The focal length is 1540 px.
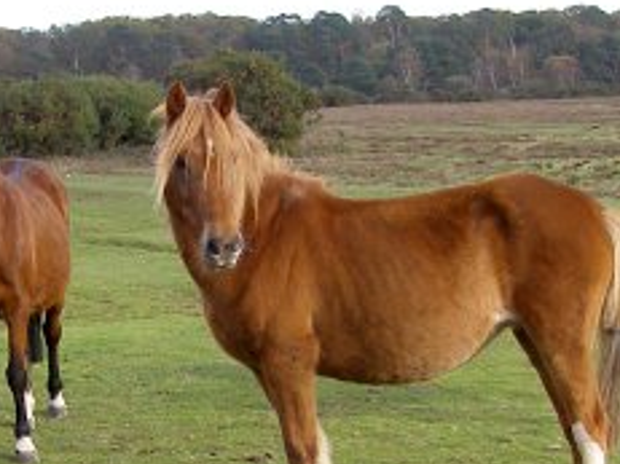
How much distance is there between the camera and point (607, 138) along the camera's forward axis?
48352 mm

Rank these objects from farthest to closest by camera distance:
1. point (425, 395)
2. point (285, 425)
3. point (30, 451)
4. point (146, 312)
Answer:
point (146, 312) → point (425, 395) → point (30, 451) → point (285, 425)

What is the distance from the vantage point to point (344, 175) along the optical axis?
3638 cm

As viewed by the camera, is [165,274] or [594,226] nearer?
[594,226]

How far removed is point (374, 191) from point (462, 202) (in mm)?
23293

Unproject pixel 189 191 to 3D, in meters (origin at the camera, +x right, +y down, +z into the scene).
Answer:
(-0.56, -0.19, 7.11)

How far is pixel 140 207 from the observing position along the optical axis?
1208 inches

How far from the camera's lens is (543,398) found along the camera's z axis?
476 inches

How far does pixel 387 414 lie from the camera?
11244 mm

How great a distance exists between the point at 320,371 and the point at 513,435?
3397 mm

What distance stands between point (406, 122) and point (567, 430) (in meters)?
56.3

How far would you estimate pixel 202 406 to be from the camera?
11.7 m

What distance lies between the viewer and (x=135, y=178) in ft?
127

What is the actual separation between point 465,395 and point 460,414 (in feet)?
2.63

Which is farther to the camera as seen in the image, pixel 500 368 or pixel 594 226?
pixel 500 368

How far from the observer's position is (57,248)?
10936 millimetres

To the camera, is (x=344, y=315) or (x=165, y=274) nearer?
(x=344, y=315)

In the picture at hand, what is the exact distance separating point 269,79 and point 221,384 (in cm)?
3124

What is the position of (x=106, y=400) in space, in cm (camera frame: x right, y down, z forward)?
(-160, 133, 1199)

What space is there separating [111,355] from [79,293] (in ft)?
16.5

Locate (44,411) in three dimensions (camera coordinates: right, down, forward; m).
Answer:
(-2.01, 1.36, 11.50)

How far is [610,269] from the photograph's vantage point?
7.41 m

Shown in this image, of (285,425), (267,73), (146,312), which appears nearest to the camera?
(285,425)
